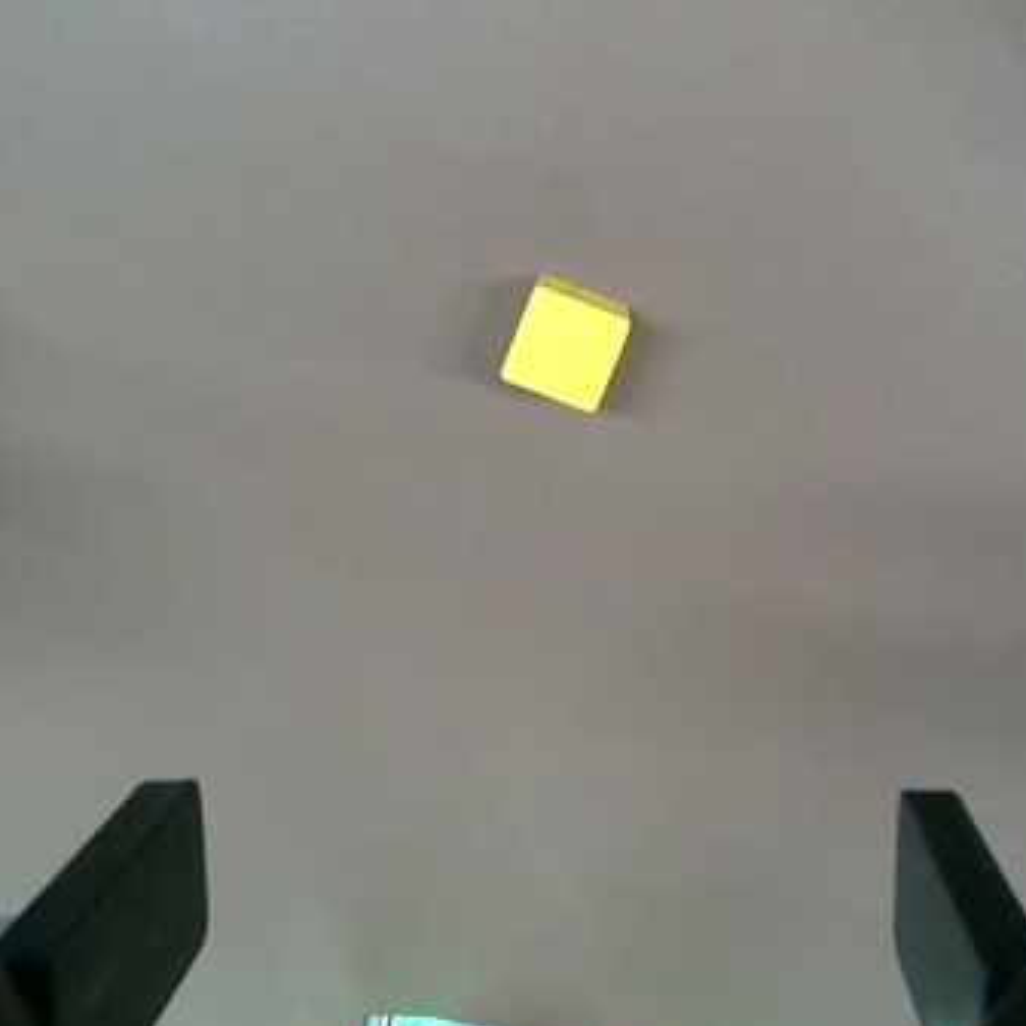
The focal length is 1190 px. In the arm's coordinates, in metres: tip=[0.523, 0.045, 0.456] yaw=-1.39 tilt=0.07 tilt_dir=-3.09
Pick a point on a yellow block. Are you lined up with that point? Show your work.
Yellow block: at (566, 346)
Spot straight below the gripper: (616, 354)
Gap right in the picture ≈ -0.024 m
Gap up in the picture ≈ 0.004 m
Picture right, in the arm's axes = (cos(yaw), sin(yaw)) = (cos(-1.39), sin(-1.39)) = (0.180, -0.984)
Picture up, in the arm's axes = (-sin(yaw), cos(yaw)) = (0.984, 0.180)
Move = gap right × picture right + gap up × picture up = -0.024 × (0.180, -0.984) + 0.004 × (0.984, 0.180) = (0.000, 0.024) m
Target = tip + move = (0.523, 0.045) + (0.000, 0.024) = (0.523, 0.069) m
Length of the move = √(0.000² + 0.024²) = 0.024 m
Lined up (within 0.02 m)? 0.024 ≥ 0.02, so no
